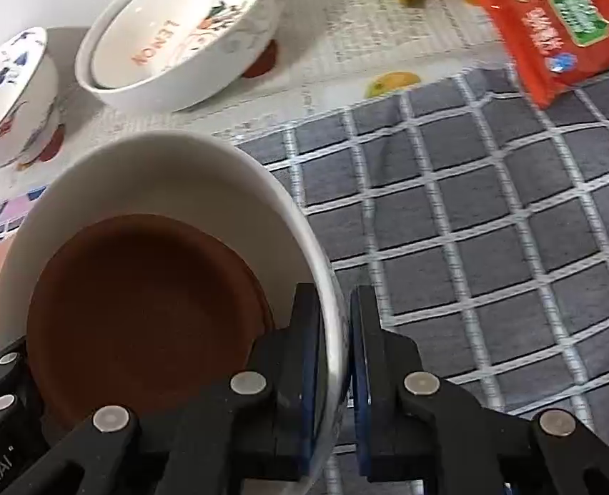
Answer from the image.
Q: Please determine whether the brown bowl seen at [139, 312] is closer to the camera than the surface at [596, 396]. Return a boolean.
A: True
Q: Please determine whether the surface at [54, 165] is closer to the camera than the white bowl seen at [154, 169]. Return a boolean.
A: False
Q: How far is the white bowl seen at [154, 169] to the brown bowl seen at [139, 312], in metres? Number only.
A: 0.045
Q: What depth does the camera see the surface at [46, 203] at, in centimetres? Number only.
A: 13.1
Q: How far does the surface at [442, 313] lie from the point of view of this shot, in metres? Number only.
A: 0.220
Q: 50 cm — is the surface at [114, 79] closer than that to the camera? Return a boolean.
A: True
